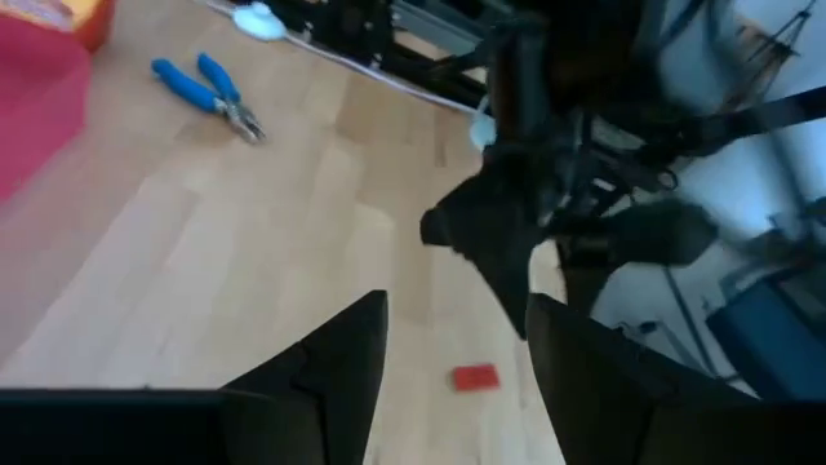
How far are you from the small red bin near 44,58? Measure from the fingertips. -> 44.0cm
